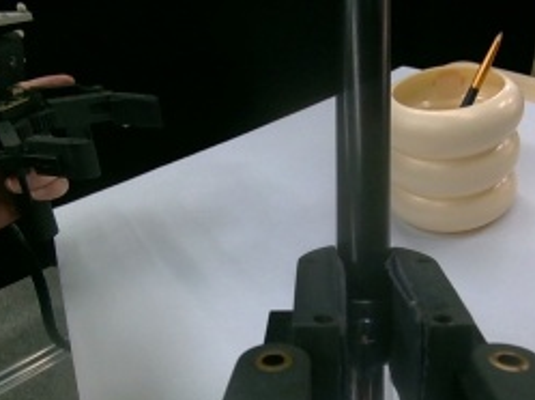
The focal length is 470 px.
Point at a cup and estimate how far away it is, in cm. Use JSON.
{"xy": [456, 145], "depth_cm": 30.5}
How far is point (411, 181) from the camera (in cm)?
33.7
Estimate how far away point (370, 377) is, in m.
0.085
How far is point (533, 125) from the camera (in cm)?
45.7
